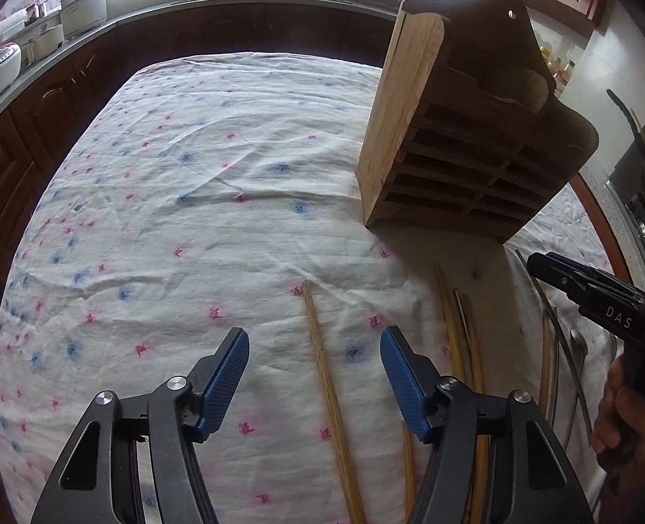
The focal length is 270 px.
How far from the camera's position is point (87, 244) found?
13.2 cm

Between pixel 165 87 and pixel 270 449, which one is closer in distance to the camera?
pixel 270 449

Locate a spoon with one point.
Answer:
(580,347)

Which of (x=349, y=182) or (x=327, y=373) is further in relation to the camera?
(x=349, y=182)

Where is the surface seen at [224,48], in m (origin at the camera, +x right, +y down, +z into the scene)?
(-0.424, -0.952, 0.853)

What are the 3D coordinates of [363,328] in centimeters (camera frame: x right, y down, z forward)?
(2.3, 3.6, 14.2)

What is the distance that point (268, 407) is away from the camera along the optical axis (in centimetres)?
11.3

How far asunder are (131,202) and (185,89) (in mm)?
186

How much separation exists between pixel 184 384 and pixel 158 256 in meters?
0.098

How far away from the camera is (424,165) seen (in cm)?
13.3

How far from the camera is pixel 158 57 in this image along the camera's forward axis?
79.5 cm

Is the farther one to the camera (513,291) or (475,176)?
(513,291)

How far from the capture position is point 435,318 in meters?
0.153

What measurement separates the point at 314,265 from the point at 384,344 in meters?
0.064

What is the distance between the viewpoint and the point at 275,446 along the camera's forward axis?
0.104 metres

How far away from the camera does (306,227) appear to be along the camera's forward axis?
0.551ft

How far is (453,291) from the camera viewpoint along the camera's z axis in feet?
0.540

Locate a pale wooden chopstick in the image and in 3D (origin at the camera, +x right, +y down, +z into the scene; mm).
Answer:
[326, 382], at (2, 60, 124)

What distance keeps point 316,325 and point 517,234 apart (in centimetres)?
21.8
